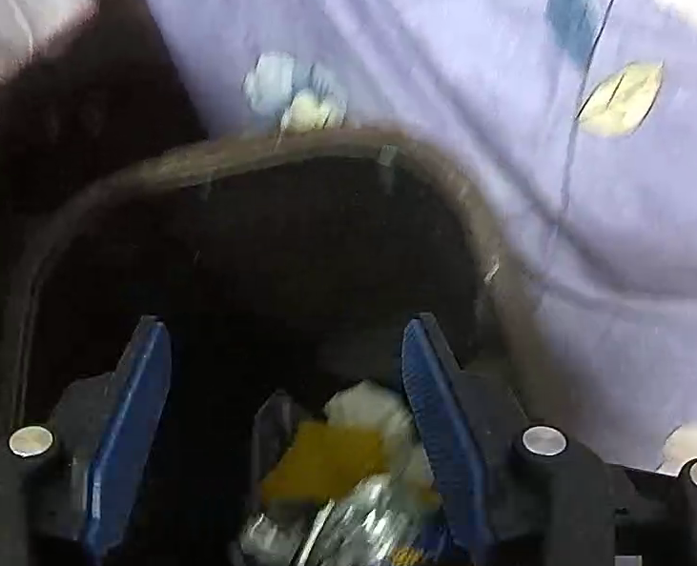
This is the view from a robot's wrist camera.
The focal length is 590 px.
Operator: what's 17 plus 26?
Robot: it's 43
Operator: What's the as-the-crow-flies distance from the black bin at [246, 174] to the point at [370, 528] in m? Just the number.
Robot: 0.215
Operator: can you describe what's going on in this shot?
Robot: a gripper with two blue-padded fingers is over a dark bin with some crumpled rubbish in it, including something yellow and something shiny and silvery. light purple patterned fabric lies next to the bin, and the picture is a bit blurry.
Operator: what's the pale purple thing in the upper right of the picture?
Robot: it's a piece of fabric with a leaf and flower pattern.
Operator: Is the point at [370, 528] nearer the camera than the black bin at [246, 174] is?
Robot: no
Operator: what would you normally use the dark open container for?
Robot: it's normally used for throwing away rubbish.
